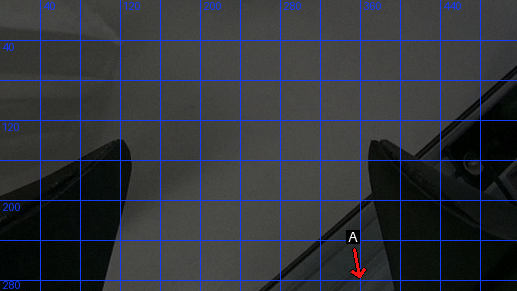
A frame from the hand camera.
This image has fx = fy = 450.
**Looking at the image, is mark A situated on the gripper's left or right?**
right

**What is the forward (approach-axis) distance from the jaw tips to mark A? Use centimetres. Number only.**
7.7

